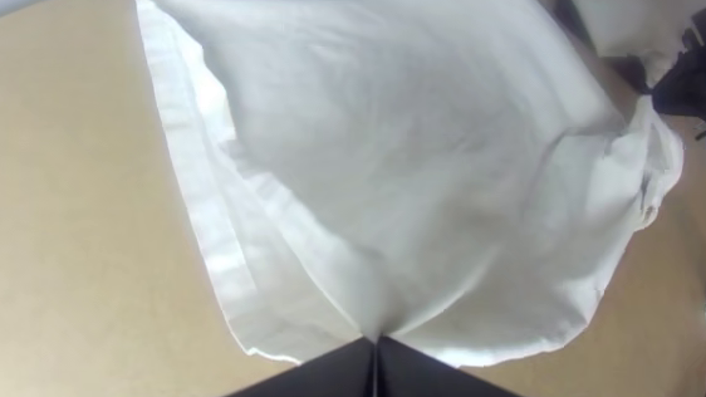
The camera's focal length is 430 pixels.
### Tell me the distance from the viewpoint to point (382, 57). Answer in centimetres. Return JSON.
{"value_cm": 43.6}

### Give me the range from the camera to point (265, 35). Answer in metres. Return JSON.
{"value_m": 0.402}

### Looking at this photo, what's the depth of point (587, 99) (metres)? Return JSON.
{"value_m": 0.463}

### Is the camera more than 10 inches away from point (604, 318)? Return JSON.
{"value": true}

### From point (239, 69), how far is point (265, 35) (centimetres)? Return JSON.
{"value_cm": 5.4}

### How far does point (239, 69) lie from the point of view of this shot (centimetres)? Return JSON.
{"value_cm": 37.4}

